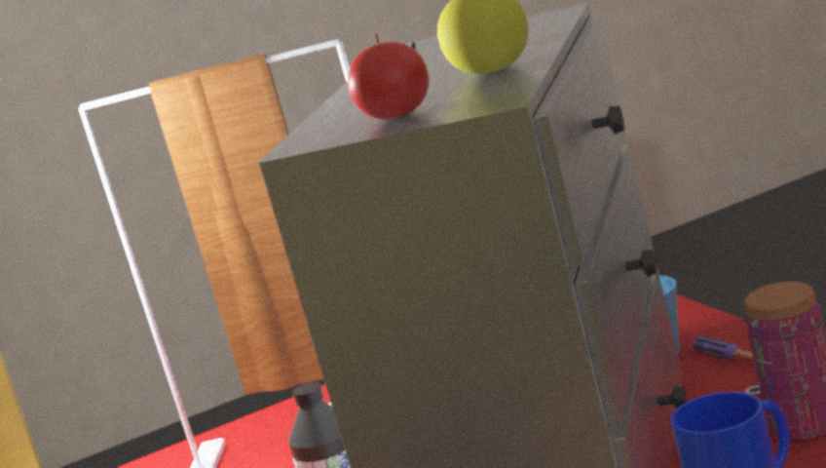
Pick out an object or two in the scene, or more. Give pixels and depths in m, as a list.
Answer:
- bottle (316, 431): 1.539 m
- screwdriver (720, 349): 1.761 m

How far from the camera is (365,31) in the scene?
454.0 cm

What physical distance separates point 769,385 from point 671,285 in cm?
32.1

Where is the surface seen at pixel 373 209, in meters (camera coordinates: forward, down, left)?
(1.263, -0.021, 0.033)

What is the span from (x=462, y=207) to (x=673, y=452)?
47.2 cm

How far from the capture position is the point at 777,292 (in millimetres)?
1513

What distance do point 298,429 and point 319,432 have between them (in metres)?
0.024

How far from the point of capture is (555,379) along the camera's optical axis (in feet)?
4.192

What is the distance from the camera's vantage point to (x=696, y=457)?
136.5 cm

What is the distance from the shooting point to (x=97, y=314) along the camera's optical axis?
4382 millimetres

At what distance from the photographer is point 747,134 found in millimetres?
5095

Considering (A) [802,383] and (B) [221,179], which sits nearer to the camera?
(A) [802,383]

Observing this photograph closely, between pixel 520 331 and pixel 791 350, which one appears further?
pixel 791 350

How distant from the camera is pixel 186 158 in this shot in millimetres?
1717

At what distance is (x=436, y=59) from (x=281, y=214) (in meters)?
0.327

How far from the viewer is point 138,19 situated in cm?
428.6

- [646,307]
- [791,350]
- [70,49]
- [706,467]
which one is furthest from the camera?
[70,49]

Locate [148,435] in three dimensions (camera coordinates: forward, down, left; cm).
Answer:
(447.6, 59.8, 78.6)
